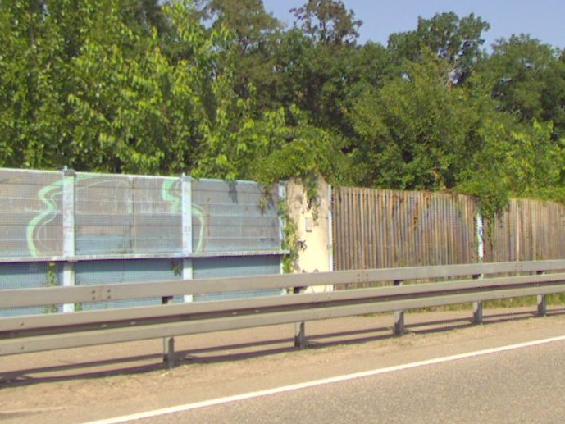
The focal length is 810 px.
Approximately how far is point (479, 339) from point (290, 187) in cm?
414

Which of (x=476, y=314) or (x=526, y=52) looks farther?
(x=526, y=52)

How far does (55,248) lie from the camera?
10.2m

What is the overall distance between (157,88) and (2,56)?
326 cm

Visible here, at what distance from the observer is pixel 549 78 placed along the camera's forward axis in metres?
59.5

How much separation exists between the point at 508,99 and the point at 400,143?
151 ft

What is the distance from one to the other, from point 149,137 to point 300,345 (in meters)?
4.24

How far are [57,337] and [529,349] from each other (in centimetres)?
557

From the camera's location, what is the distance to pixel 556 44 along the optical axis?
210 feet

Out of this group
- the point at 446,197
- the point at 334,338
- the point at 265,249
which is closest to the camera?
the point at 334,338

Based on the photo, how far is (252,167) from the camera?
13645 millimetres

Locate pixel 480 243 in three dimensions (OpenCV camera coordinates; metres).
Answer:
(4.06, 0.62, 17.41)

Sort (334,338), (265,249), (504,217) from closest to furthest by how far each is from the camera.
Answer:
(334,338) → (265,249) → (504,217)

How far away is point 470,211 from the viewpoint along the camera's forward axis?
17.2 metres

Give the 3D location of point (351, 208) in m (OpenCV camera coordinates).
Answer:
(1.17, -0.05, 14.42)

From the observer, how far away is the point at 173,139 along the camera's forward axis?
12.9 meters

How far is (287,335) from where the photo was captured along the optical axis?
10.6m

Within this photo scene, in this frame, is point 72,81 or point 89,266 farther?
point 72,81

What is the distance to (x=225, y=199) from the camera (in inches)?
485

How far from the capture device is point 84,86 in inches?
526

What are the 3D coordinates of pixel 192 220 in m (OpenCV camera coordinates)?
(-1.34, 0.12, 11.86)

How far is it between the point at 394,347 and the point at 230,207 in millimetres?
3735

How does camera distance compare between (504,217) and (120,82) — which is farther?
(504,217)
